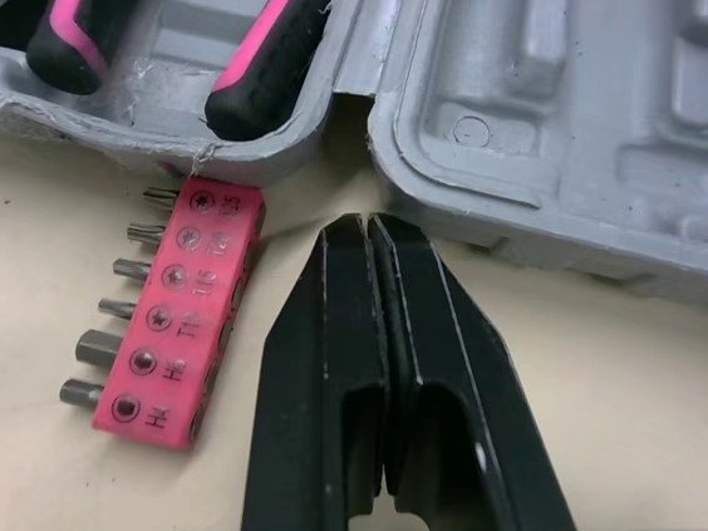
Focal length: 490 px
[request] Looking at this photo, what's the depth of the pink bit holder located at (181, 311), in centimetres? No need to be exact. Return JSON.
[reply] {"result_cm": 9}
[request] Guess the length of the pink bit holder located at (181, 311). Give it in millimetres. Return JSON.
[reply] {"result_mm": 49}
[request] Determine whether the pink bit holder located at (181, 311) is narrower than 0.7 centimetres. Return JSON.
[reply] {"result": false}
